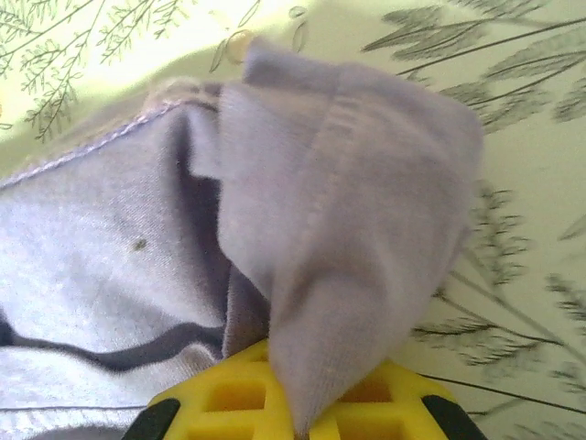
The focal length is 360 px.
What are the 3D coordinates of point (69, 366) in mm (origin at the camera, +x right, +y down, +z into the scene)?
(-82, 53, 128)

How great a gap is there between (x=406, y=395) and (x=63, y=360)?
125mm

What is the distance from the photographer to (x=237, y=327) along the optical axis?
0.306 feet

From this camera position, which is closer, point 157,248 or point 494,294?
point 494,294

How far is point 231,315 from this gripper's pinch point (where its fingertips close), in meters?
0.02

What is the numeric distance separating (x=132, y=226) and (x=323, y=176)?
0.06 m

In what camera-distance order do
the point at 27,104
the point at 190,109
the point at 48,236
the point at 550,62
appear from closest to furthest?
the point at 550,62 < the point at 190,109 < the point at 48,236 < the point at 27,104

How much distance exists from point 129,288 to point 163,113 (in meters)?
0.05

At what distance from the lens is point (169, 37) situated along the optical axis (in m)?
0.11

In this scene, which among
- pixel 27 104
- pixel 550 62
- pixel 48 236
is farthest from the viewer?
pixel 27 104

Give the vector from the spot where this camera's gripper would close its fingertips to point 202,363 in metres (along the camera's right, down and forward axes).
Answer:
(-0.028, 0.006, 0.011)

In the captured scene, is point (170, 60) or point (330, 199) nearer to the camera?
point (330, 199)

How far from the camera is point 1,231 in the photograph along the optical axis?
0.13 meters

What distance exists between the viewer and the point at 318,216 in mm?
74

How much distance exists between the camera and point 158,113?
102 mm

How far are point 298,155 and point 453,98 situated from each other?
1.43 inches

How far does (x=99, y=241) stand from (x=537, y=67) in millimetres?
123

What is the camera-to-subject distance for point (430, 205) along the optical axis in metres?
0.07

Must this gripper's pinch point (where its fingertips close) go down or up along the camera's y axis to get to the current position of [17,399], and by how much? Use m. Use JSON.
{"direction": "down", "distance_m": 0.036}

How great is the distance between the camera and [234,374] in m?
0.07

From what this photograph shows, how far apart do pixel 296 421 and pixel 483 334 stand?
0.152 ft

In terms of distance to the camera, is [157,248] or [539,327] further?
[157,248]

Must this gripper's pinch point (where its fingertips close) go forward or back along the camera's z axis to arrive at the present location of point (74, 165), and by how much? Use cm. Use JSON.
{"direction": "forward", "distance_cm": 2.0}

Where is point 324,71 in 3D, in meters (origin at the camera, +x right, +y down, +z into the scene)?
(0.007, -0.036, 0.086)

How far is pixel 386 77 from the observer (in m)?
0.08

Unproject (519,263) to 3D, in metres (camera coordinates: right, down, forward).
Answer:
(0.047, 0.009, 0.075)

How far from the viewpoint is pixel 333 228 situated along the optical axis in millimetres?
73
